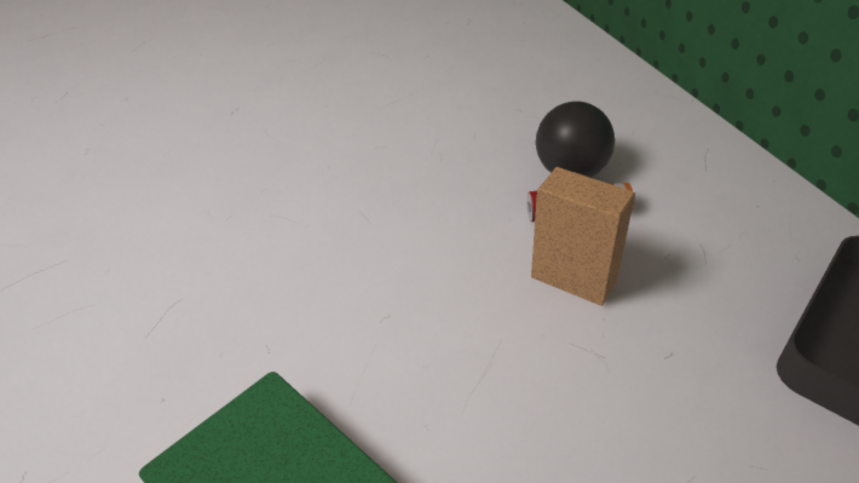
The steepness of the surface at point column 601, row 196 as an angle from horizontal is 0°.
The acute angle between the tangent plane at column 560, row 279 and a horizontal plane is 90°.
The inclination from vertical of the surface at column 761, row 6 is 0°.
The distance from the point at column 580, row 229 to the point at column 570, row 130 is 10.6 centimeters.
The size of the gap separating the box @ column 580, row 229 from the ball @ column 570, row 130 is 6.4 centimeters.
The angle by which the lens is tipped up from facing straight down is 48°.
